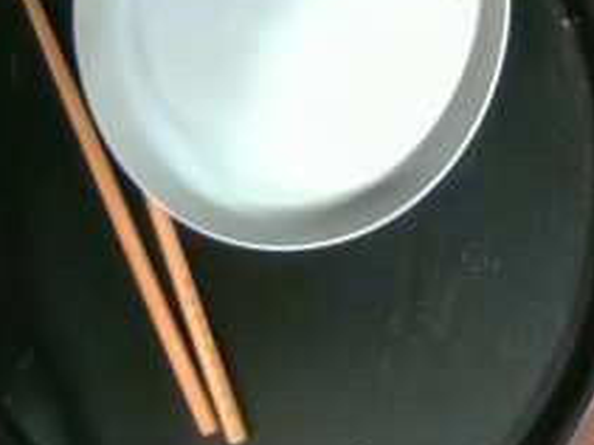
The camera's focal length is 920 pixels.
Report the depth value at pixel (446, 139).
13 inches.

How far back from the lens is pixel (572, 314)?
13 inches.

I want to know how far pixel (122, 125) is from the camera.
16 inches.

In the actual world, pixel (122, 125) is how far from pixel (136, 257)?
2 inches.

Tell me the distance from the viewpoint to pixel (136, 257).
16 inches.

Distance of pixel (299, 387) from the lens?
15 inches.

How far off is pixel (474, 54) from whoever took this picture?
13 inches.

